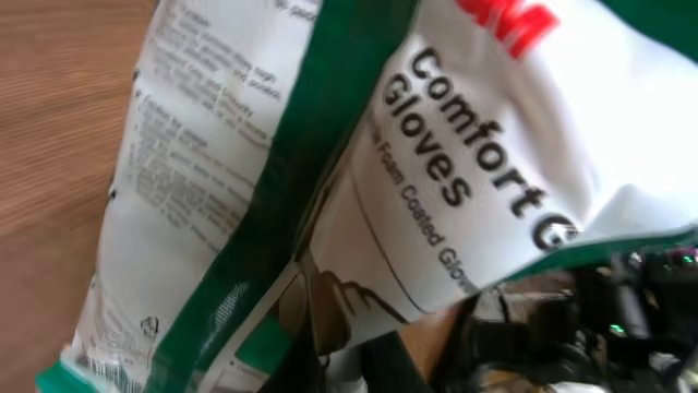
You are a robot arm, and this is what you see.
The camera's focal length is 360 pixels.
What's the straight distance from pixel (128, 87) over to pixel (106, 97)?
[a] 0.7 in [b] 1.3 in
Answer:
[a]
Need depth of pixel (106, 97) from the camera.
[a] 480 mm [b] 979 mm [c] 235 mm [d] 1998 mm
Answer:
[c]
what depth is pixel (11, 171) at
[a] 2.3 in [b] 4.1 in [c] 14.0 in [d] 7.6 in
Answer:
[d]
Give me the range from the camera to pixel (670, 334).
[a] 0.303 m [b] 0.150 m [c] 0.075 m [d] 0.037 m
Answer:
[a]
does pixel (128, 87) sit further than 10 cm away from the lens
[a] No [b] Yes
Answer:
[b]
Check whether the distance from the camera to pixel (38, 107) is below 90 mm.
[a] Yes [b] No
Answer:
[b]
